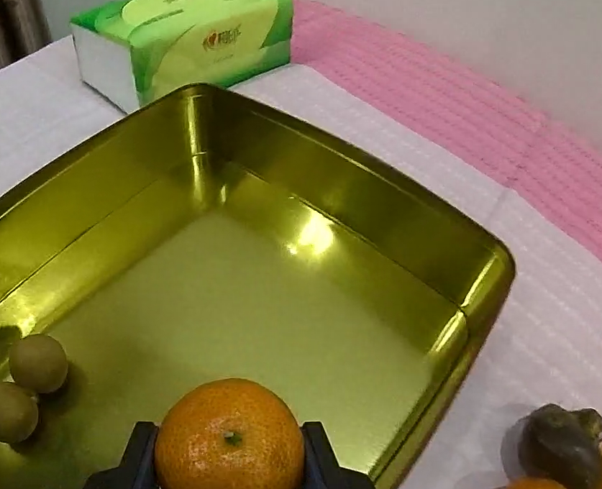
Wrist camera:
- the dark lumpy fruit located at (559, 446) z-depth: 5 in
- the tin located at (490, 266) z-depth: 7 in
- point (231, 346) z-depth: 7 in
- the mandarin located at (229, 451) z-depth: 4 in
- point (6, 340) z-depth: 6 in
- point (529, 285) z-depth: 9 in
